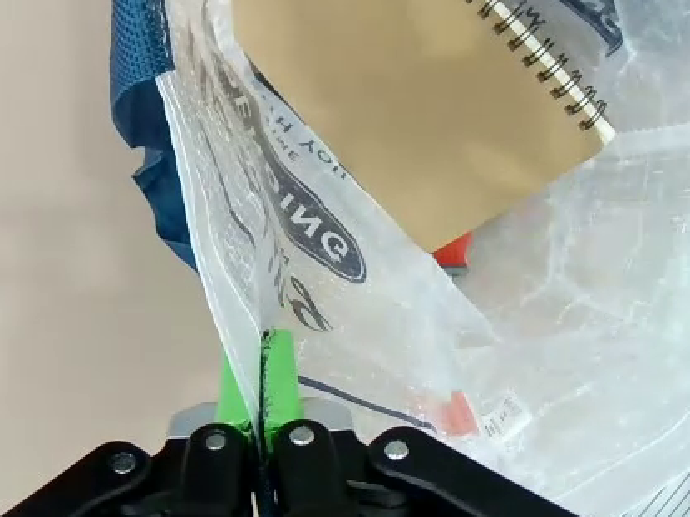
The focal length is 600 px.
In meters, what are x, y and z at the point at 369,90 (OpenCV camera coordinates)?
(0.013, -0.081, 0.286)

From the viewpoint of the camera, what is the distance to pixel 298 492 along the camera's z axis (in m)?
0.091

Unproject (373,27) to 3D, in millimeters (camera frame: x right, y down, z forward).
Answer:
(14, -104, 259)

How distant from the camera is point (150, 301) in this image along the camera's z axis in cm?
34.5

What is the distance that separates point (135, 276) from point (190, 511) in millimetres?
277

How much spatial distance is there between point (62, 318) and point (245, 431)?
266 mm

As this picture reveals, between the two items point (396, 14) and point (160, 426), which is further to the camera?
point (160, 426)

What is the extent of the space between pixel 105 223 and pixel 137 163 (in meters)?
0.040

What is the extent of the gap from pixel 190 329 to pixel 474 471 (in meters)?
0.280

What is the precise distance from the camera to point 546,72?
0.222 metres

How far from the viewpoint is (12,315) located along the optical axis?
322mm

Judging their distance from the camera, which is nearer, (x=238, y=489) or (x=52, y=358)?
(x=238, y=489)

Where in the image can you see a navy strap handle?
[137,73]

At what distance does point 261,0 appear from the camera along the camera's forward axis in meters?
0.290

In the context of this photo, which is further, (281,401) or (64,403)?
(64,403)

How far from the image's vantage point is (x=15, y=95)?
0.308 meters

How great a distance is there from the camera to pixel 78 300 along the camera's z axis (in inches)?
13.09

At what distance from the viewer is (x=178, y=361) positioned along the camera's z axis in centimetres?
35.4
